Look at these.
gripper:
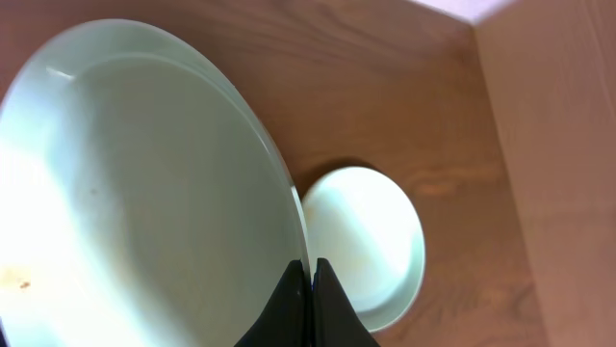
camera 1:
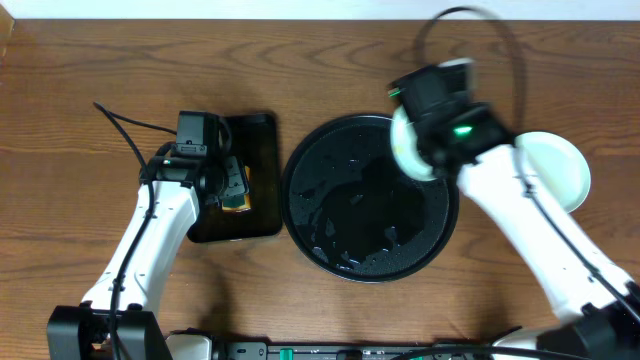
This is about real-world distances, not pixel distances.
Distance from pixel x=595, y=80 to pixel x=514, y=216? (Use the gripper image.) 25.5 cm
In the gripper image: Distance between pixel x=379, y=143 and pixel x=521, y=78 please 34.9 cm
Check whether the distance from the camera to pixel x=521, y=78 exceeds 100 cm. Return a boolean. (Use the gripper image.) false
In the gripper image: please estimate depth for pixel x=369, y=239 39.7 cm
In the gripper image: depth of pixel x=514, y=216 58.4 cm
